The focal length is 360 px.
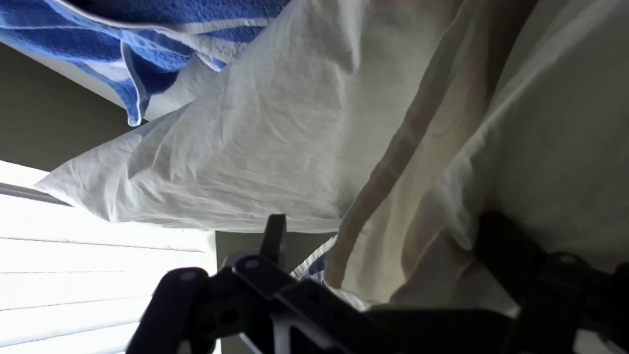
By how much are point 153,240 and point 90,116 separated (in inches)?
11.15

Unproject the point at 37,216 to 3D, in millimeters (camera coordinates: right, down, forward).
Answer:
(-409, 54, 527)

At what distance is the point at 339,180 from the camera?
263 mm

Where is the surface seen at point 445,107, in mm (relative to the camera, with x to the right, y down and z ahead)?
(51, -28, 142)

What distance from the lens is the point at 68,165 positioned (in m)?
0.35

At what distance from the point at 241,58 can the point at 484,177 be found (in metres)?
0.15

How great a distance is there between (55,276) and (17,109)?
253 mm

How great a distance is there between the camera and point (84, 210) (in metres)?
0.36

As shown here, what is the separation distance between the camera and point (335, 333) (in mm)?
78

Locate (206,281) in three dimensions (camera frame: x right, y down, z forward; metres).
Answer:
(-0.032, 0.030, 0.105)

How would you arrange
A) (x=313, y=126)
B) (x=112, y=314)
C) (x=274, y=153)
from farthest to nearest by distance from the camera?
(x=112, y=314) > (x=274, y=153) > (x=313, y=126)

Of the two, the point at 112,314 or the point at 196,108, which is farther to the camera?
the point at 112,314

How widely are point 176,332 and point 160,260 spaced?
0.73 metres

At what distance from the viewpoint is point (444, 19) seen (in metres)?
0.16

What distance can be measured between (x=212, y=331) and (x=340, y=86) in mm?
123

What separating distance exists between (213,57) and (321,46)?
183 millimetres

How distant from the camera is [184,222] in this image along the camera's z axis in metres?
0.37

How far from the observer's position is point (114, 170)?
0.30 meters

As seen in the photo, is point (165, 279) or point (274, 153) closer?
point (165, 279)

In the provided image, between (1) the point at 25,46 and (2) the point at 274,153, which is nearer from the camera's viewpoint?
(2) the point at 274,153

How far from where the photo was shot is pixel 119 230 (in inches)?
25.71

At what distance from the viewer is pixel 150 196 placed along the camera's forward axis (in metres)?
0.29

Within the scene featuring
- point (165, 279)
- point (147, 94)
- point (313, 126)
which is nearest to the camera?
point (165, 279)
